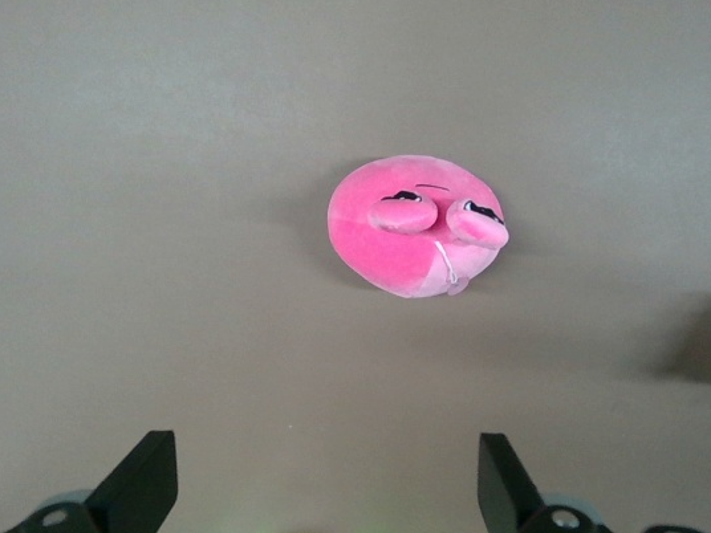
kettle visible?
no
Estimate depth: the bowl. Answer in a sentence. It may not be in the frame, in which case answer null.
null
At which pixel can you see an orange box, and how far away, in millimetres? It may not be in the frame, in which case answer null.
null
Find a pink toy and give the pixel. It may not be in the frame, in which case answer null.
x=417, y=226
Please report the distance between the lens and the surface at x=332, y=447. Answer in a sentence.
I'd estimate 673 millimetres.
